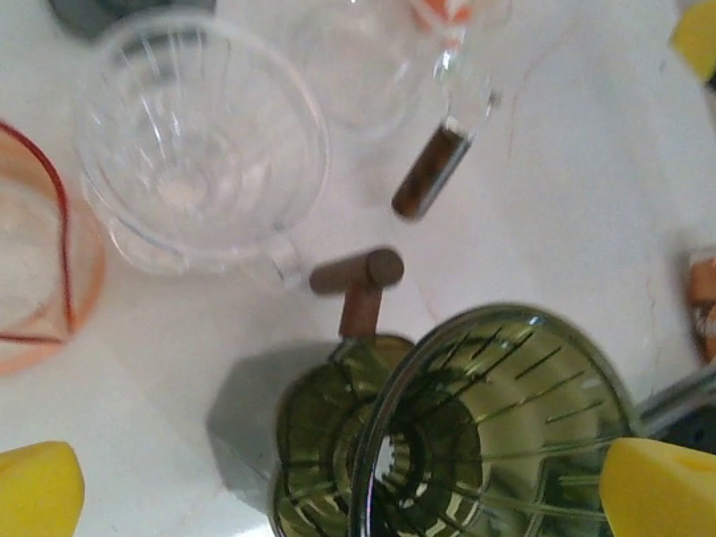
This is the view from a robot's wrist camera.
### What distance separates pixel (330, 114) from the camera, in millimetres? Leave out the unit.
339

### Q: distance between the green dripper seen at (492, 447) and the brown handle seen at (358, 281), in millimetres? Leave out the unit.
88

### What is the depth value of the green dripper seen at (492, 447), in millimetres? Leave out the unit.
199

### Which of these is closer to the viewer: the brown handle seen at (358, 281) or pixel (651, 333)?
brown handle seen at (358, 281)

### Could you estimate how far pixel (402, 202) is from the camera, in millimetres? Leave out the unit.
304

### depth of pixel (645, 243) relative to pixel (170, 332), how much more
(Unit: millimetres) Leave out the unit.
214

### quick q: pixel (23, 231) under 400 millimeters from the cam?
Yes

